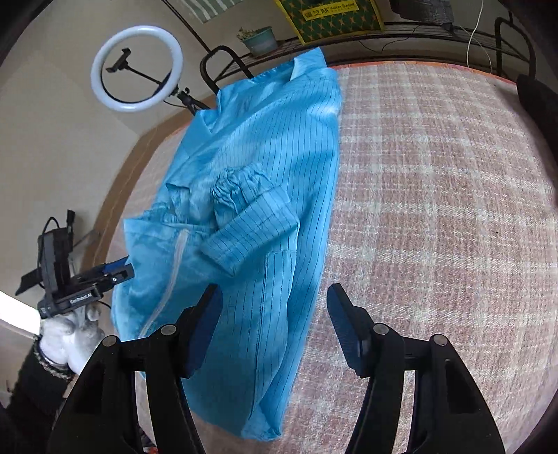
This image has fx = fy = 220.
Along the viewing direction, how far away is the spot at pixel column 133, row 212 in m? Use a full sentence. Seen from the camera, the spot at pixel column 133, row 212 lies at a depth of 0.430 m.
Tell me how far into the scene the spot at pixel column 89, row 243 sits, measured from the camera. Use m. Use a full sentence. Seen from the camera, the spot at pixel column 89, row 243 lies at a depth of 1.651 m.
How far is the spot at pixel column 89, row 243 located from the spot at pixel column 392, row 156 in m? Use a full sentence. Between the spot at pixel column 89, row 243 and the spot at pixel column 392, row 156, the distance is 2.547 m.
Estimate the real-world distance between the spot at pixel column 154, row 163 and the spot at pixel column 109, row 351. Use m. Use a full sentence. Measured point to point, the spot at pixel column 154, row 163 and the spot at pixel column 109, row 351 are 0.562 m apart.
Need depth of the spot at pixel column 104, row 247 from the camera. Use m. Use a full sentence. From the viewpoint of this photo, the spot at pixel column 104, row 247 is 1.366 m away.
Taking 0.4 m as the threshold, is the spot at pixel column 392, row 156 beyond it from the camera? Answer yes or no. no
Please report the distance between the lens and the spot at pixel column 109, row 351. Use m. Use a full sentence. The range from the camera to the spot at pixel column 109, row 351 is 0.052 m.
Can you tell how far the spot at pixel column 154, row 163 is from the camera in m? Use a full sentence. The camera sees the spot at pixel column 154, row 163 at a depth of 0.494 m.
